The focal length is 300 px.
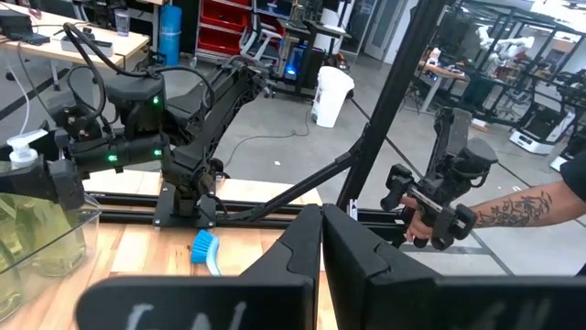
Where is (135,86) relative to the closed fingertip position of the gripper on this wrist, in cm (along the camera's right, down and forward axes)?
(-22.1, -12.5, 27.7)

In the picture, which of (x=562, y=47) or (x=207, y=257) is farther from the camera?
(x=562, y=47)

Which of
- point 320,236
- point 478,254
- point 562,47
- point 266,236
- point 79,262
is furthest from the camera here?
point 562,47

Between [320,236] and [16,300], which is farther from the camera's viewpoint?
[16,300]

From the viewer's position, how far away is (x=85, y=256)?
51.1 centimetres

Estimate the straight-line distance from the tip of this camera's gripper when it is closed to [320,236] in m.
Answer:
0.03

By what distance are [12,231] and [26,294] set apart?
113mm

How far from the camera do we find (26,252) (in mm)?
421

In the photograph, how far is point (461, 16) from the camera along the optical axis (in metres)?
4.39

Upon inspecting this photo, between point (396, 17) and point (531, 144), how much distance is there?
3.12m

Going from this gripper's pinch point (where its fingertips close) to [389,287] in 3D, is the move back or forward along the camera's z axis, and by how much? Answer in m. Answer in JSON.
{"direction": "back", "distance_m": 0.056}

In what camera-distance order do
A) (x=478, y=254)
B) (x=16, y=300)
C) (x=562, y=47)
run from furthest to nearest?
(x=562, y=47)
(x=478, y=254)
(x=16, y=300)

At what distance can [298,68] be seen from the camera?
3.93 m

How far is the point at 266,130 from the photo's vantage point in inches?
121.56

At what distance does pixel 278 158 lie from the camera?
105.76 inches

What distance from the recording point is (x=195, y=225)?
63.0cm

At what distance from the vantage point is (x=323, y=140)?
3247 millimetres

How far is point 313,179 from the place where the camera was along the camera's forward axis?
648 millimetres

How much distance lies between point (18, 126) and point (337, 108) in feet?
9.38

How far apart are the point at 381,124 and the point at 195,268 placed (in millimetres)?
460

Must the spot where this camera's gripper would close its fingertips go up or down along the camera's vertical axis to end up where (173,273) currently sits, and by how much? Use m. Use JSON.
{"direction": "down", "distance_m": 0.176}

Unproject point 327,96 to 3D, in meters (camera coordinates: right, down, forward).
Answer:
(0.366, -0.814, 3.401)

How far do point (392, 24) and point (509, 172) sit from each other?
3437mm

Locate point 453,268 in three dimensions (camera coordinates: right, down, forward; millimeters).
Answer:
(1101, 698, 2046)

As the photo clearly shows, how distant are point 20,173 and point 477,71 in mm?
5413

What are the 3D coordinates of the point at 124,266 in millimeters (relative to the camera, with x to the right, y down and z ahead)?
(-308, 177, 529)

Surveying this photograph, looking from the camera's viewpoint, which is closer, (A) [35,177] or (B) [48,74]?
(A) [35,177]
